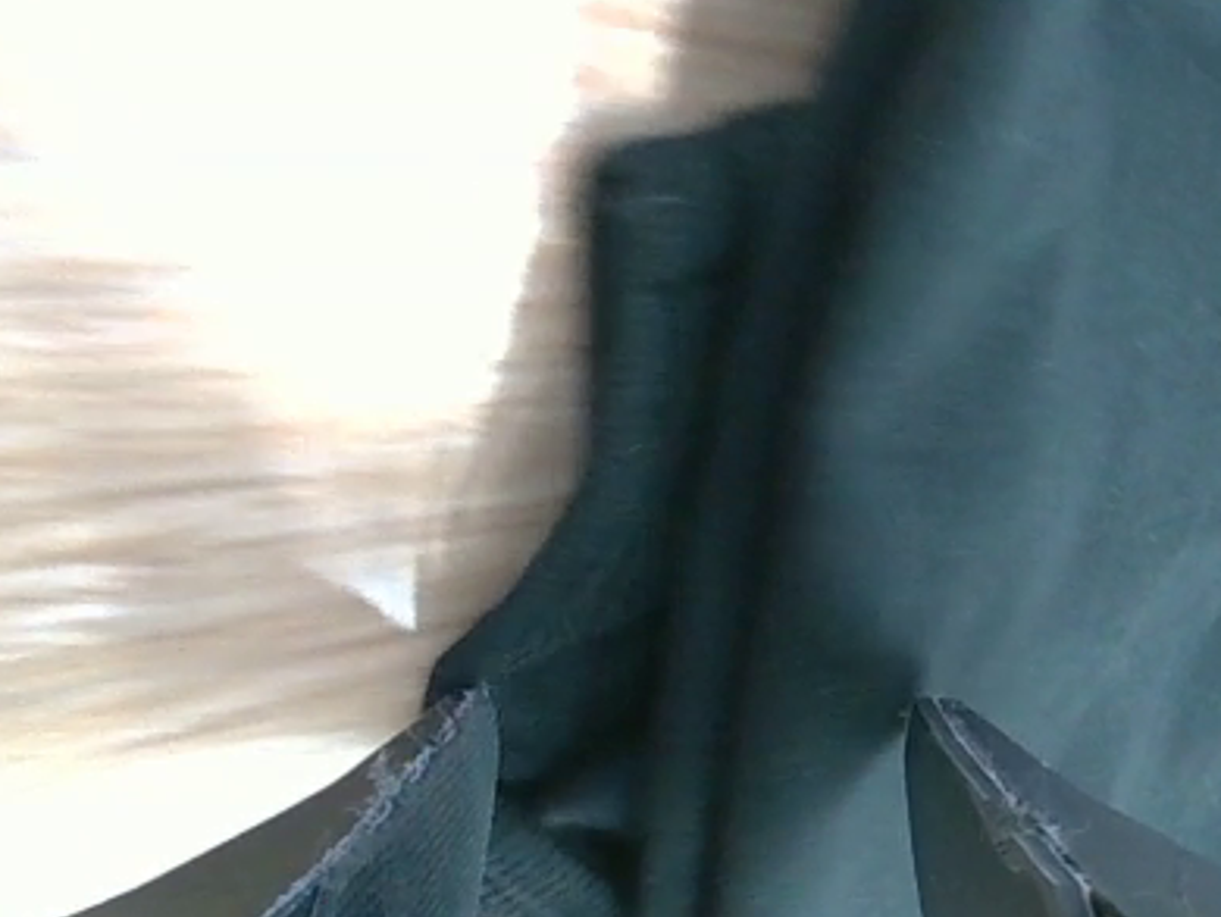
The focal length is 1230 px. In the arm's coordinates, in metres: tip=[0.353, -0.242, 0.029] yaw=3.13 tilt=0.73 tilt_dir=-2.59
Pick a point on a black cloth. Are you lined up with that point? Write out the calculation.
Black cloth: pixel (1184, 258)
Spot straight below the gripper: (675, 688)
Error right in the image ~ 0.079 m
Error up in the image ~ 0.044 m
Image right, in the arm's axes = (cos(yaw), sin(yaw)) = (cos(3.13), sin(3.13)) = (-1.000, 0.012)
Image up, in the arm's axes = (-sin(yaw), cos(yaw)) = (-0.012, -1.000)
Move = error right * image right + error up * image up = 0.079 * (-1.000, 0.012) + 0.044 * (-0.012, -1.000) = (-0.080, -0.043) m
Goal = tip + move = (0.353, -0.242) + (-0.080, -0.043) = (0.273, -0.285) m
Distance to move = sqrt((-0.080)**2 + (-0.043)**2) = 0.091 m
Lined up (within 0.02 m)? 0.091 >= 0.02, so no
